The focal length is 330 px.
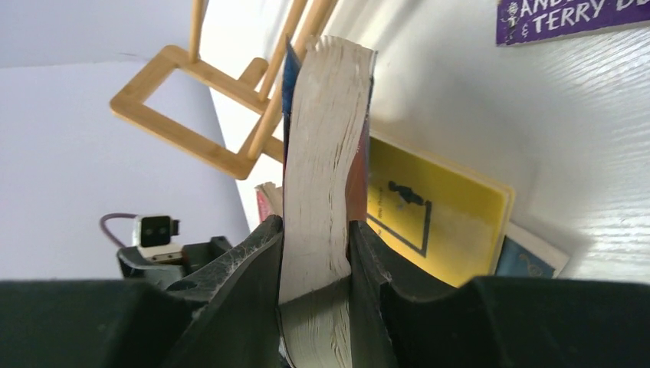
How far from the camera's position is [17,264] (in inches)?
26.45

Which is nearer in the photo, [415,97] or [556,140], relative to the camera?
[556,140]

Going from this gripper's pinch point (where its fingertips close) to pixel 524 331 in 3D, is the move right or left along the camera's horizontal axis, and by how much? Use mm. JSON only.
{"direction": "right", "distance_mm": 22}

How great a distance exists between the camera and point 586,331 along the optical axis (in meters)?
0.030

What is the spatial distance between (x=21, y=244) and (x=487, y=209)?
87.8cm

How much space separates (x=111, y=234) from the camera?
2.481 feet

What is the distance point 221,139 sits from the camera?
0.935 metres

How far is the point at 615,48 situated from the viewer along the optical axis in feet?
0.614

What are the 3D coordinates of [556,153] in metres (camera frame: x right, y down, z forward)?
(0.160, -0.020, 0.224)

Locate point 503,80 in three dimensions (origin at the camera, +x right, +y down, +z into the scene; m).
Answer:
(0.134, -0.075, 0.243)

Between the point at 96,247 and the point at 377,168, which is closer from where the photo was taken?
the point at 377,168

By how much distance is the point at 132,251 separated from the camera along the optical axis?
0.388 meters

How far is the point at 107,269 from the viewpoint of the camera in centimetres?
74.0

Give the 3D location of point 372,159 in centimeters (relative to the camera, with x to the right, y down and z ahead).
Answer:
(4.9, -2.3, 32.0)

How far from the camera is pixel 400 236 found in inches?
12.55

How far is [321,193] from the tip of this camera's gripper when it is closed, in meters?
0.024

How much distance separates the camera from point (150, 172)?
828 mm

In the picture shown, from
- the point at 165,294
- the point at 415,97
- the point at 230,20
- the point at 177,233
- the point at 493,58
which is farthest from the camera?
the point at 230,20

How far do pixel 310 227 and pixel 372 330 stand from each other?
0.052 meters

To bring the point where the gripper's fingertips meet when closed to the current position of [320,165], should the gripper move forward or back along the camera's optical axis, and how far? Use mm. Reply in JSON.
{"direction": "back", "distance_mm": 18}

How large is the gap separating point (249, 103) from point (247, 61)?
16.3 centimetres

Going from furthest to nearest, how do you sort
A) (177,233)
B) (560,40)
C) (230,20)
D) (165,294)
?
1. (230,20)
2. (177,233)
3. (560,40)
4. (165,294)

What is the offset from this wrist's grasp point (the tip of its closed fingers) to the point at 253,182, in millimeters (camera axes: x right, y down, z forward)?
(-155, -17, 607)

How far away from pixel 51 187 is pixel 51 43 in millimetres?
317

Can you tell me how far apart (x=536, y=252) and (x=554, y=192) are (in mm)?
44

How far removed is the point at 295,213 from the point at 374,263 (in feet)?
0.155

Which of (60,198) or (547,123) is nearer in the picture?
(547,123)
